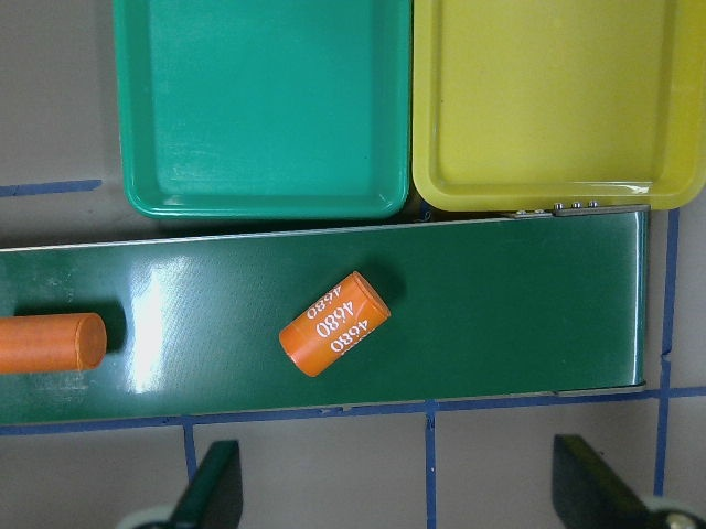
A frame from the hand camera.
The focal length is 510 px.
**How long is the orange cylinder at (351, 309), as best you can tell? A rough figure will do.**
9 cm.

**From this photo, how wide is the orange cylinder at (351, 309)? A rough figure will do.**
5 cm.

